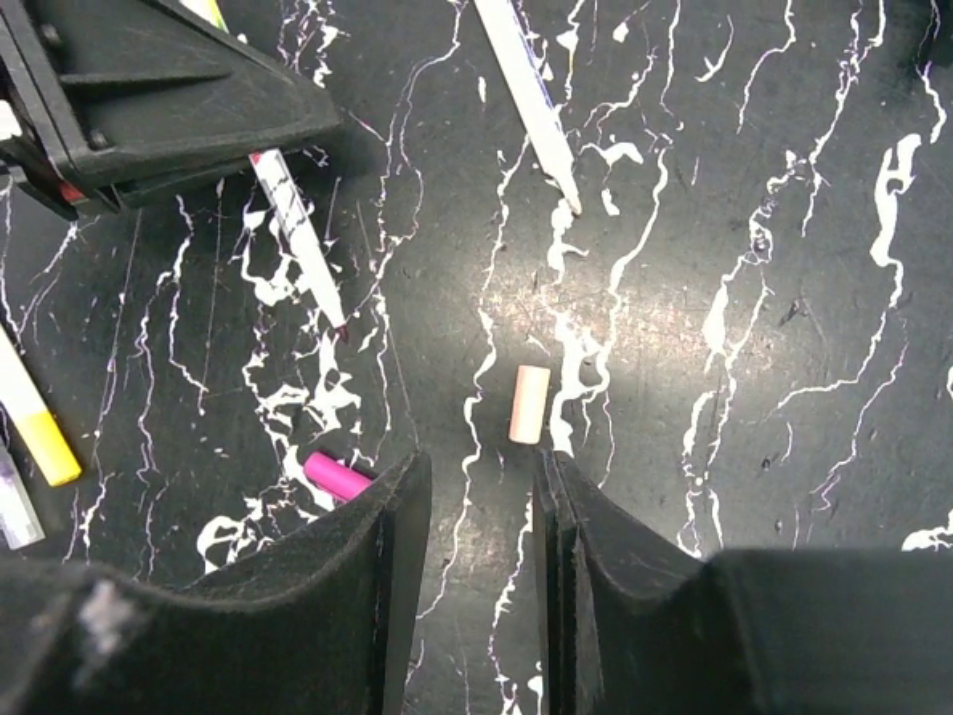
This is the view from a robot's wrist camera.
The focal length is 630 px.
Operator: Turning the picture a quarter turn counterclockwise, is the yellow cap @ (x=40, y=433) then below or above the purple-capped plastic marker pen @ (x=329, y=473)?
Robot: below
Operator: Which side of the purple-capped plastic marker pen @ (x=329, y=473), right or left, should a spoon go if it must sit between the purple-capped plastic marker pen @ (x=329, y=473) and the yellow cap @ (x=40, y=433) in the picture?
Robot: left
